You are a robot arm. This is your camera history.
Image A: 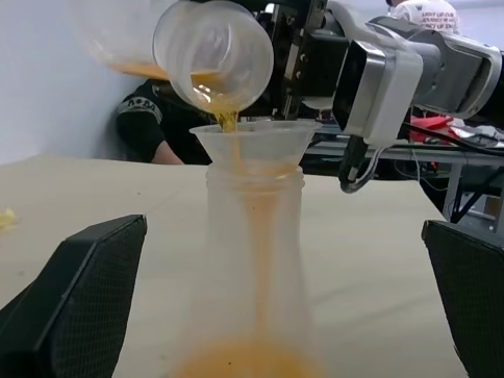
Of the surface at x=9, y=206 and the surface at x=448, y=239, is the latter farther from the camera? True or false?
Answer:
false
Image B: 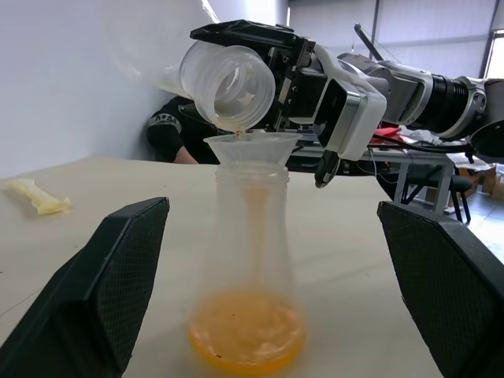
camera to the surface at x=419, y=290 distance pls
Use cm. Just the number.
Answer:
7.7
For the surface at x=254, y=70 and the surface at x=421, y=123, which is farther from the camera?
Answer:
surface at x=421, y=123
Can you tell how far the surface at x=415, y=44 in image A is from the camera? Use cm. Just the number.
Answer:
26.2
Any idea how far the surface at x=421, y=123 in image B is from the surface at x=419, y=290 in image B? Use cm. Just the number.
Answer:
27.9
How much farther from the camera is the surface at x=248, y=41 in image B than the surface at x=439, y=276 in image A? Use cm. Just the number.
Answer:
10.2
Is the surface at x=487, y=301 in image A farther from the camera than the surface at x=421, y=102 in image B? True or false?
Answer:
false
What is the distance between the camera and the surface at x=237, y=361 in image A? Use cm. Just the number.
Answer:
24.7
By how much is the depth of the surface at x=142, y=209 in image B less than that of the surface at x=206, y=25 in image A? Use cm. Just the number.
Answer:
9.4
